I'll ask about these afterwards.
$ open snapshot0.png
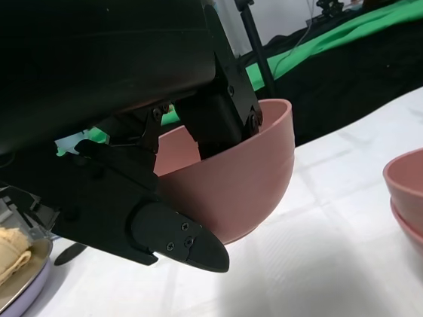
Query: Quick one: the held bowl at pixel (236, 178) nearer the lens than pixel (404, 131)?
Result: Yes.
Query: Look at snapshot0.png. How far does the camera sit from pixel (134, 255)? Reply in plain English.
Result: The scene depth at pixel (134, 255) is 10.3 centimeters.
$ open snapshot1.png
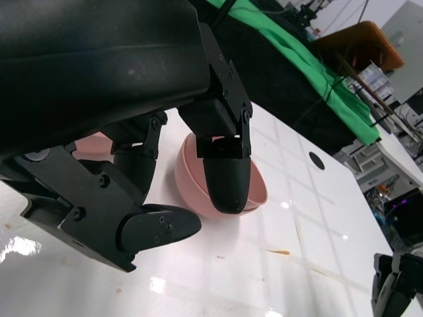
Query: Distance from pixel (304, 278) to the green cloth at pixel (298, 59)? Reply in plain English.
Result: The segment joining the green cloth at pixel (298, 59) and pixel (304, 278) has a length of 68.0 centimeters.
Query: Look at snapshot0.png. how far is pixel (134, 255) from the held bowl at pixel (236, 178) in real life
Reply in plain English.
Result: In the real scene, the held bowl at pixel (236, 178) and pixel (134, 255) are separated by 5.0 centimeters, point to point.
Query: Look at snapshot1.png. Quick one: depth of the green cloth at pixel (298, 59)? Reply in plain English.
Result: The distance from the camera to the green cloth at pixel (298, 59) is 82.5 centimeters.
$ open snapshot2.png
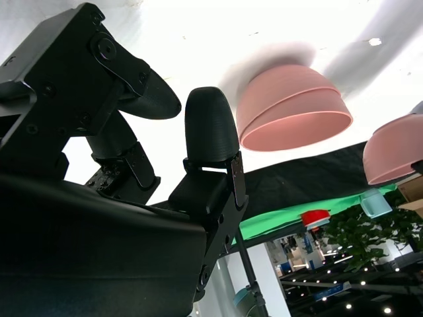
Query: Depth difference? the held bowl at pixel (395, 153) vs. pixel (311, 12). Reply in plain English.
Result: The depth gap between pixel (311, 12) and the farther held bowl at pixel (395, 153) is 6.8 centimeters.
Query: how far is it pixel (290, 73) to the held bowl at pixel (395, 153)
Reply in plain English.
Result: The distance of pixel (290, 73) from the held bowl at pixel (395, 153) is about 16.0 centimeters.
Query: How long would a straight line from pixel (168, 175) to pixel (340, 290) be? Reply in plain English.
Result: Pixel (168, 175) and pixel (340, 290) sit about 500.7 centimeters from each other.
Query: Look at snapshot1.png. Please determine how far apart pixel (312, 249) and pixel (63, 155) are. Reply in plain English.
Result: The Euclidean distance from pixel (312, 249) to pixel (63, 155) measures 42.4 centimeters.
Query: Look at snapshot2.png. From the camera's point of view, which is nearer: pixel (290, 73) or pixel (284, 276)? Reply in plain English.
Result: Out of pixel (290, 73) and pixel (284, 276), closest to the camera is pixel (290, 73).
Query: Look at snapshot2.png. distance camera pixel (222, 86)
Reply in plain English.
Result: Looking through the camera, pixel (222, 86) is about 29.4 centimeters away.
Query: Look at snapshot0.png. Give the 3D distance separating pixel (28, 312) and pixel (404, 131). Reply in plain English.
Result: Going straight from pixel (28, 312) to pixel (404, 131) covers 51.4 centimeters.
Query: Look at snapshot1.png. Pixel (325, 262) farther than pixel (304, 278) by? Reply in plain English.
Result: Relative to pixel (304, 278), pixel (325, 262) is further back by 5.6 centimeters.
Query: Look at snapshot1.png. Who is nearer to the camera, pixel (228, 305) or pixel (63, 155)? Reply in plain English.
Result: Out of pixel (228, 305) and pixel (63, 155), closest to the camera is pixel (63, 155).
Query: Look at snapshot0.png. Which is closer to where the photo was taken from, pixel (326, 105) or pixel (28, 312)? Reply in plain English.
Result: Looking at pixel (326, 105) and pixel (28, 312), the camera sits closer to pixel (28, 312).
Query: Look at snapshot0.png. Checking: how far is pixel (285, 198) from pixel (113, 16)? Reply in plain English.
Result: In the real scene, pixel (285, 198) and pixel (113, 16) are separated by 31.3 centimeters, point to point.
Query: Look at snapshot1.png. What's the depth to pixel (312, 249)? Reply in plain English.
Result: The distance from the camera to pixel (312, 249) is 41.8 centimeters.
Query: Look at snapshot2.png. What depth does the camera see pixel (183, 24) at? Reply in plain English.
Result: The distance from the camera to pixel (183, 24) is 20.6 centimeters.
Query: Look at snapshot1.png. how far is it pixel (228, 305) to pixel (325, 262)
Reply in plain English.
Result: The segment joining pixel (228, 305) and pixel (325, 262) has a length of 22.7 centimeters.
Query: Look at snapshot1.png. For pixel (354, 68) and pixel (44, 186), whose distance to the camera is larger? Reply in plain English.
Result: Between pixel (354, 68) and pixel (44, 186), the one lying at greater depth is pixel (354, 68).
